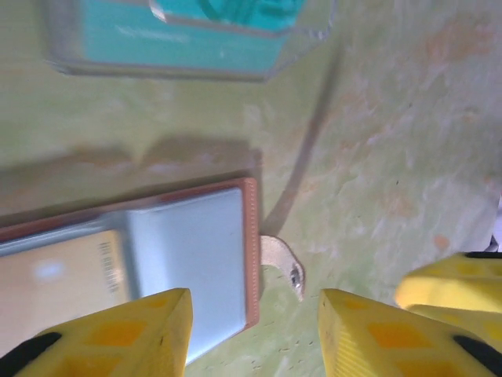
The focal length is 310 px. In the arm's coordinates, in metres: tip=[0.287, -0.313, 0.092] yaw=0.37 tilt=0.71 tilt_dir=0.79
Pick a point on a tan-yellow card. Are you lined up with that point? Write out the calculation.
Tan-yellow card: pixel (52, 284)
Going straight down, the gripper lands at: (168, 223)
Error right in the picture ≈ -0.050 m
Error up in the picture ≈ -0.016 m
Picture right, in the arm's axes = (cos(yaw), sin(yaw)) = (cos(0.37), sin(0.37)) = (0.932, 0.362)
Picture up, in the arm's axes = (-sin(yaw), cos(yaw)) = (-0.362, 0.932)
Move = error right × picture right + error up × picture up = -0.050 × (0.932, 0.362) + (-0.016) × (-0.362, 0.932) = (-0.041, -0.033) m
Target = tip + move = (0.287, -0.313) + (-0.041, -0.033) = (0.246, -0.346) m
Length of the move = √((-0.041)² + (-0.033)²) = 0.053 m
Lined up (within 0.02 m)? 0.053 ≥ 0.02, so no
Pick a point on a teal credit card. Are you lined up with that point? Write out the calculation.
Teal credit card: pixel (122, 33)
Going straight down, the gripper lands at: (168, 223)
Error right in the picture ≈ -0.016 m
Error up in the picture ≈ 0.079 m
Picture right, in the arm's axes = (cos(yaw), sin(yaw)) = (cos(0.37), sin(0.37)) = (0.932, 0.362)
Picture up, in the arm's axes = (-sin(yaw), cos(yaw)) = (-0.362, 0.932)
Move = error right × picture right + error up × picture up = -0.016 × (0.932, 0.362) + 0.079 × (-0.362, 0.932) = (-0.044, 0.068) m
Target = tip + move = (0.287, -0.313) + (-0.044, 0.068) = (0.243, -0.245) m
Length of the move = √((-0.044)² + 0.068²) = 0.081 m
Lined up (within 0.02 m)? 0.081 ≥ 0.02, so no
